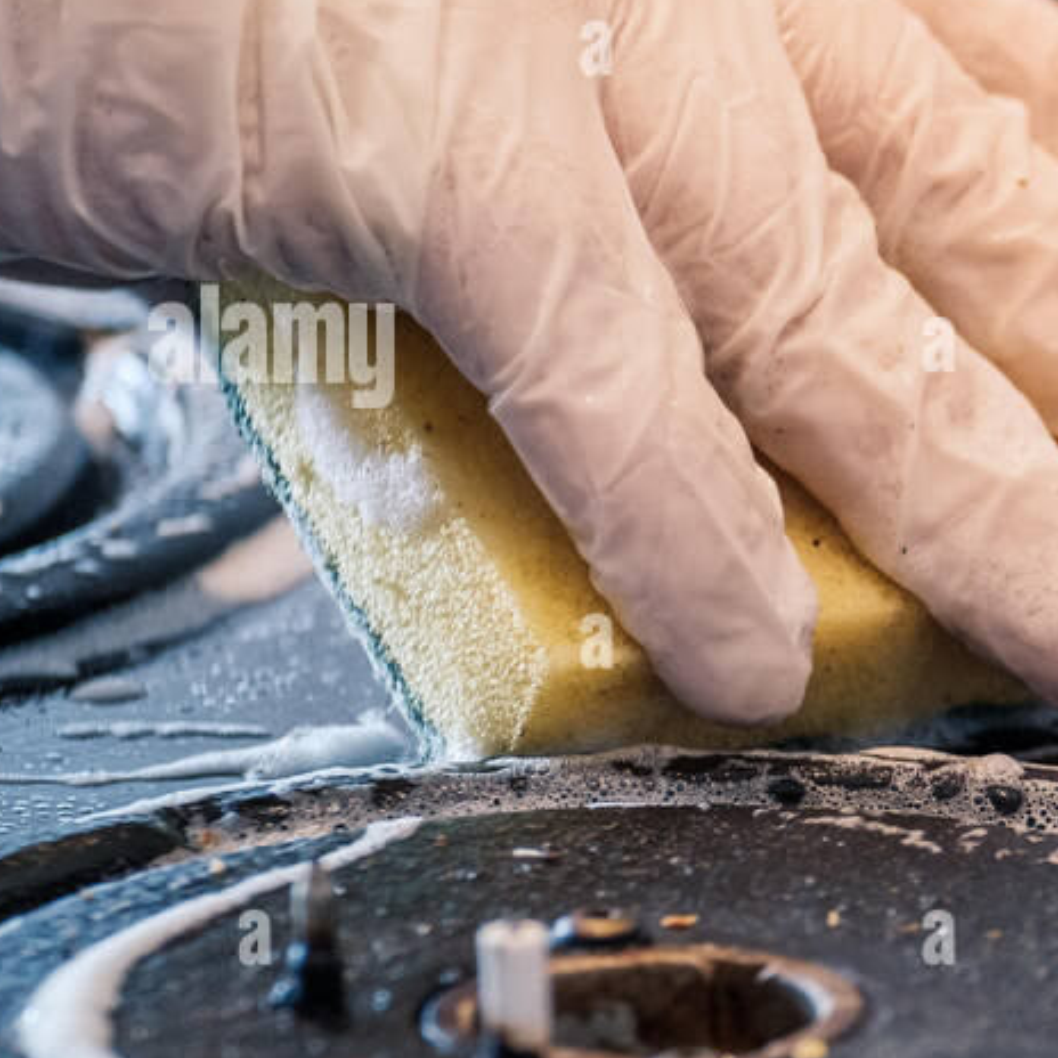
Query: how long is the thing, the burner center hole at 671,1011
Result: My estimate is 1.5 inches.
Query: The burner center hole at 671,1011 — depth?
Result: 19.0 inches from the camera.
